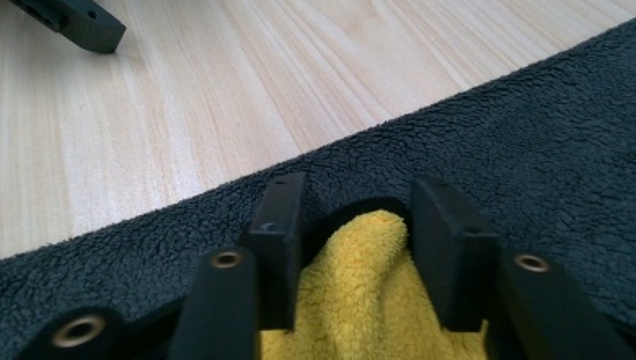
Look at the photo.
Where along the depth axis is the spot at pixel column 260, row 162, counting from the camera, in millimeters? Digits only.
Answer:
133
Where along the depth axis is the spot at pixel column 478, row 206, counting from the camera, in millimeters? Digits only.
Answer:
113
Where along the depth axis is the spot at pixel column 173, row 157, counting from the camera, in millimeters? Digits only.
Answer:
135
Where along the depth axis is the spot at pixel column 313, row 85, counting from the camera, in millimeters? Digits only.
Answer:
153
